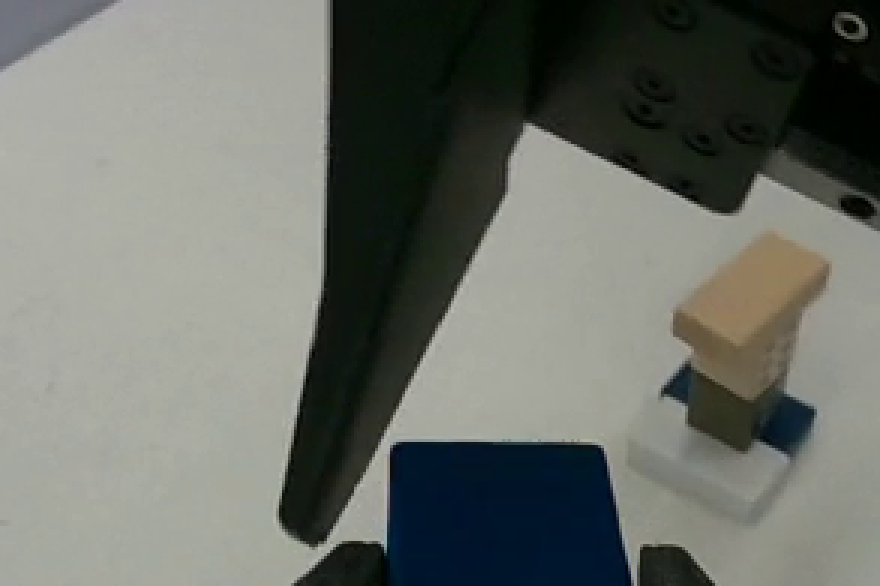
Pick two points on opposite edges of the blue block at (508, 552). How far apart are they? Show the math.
Physical span ~ 3.0 cm
Edges: (388, 552), (623, 552)
Span in pixels = 623 - 388 = 235 px
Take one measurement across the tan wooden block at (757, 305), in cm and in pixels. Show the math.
Physical span ~ 3.2 cm
Edges: (724, 265), (778, 330)
Span in pixels = sqrt((778 - 724)**2 + (330 - 265)**2) = 85 px
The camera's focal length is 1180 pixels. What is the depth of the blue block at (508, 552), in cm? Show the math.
Distance from the camera = focal length * physical span / span in pixels = 1180 * 3.0 / 235 = 15.1 cm
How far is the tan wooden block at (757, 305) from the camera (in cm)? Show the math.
Distance from the camera = focal length * physical span / span in pixels = 1180 * 3.2 / 85 = 44.4 cm
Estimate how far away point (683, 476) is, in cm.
47.3
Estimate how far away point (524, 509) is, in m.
0.15
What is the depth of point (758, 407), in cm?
45.7
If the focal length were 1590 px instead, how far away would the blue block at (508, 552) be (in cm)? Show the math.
Distance from the camera = focal length * physical span / span in pixels = 1590 * 3.0 / 235 = 20.3 cm
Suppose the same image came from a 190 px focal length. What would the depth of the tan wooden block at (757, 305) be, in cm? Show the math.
Distance from the camera = focal length * physical span / span in pixels = 190 * 3.2 / 85 = 7.2 cm
